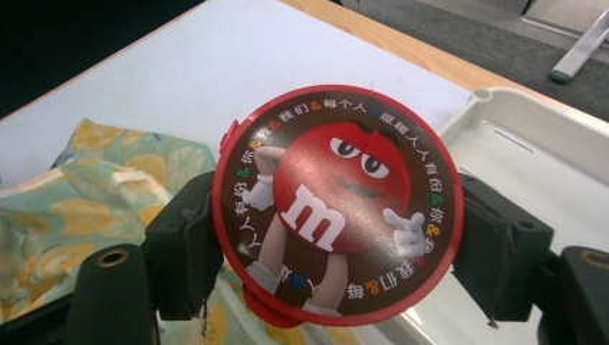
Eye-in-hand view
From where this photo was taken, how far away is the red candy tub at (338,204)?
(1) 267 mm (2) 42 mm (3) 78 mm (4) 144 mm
3
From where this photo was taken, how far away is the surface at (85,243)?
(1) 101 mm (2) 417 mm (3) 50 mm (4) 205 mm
4
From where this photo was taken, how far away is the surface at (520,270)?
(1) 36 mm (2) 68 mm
2
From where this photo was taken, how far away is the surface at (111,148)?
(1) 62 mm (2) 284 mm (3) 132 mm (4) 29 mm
2
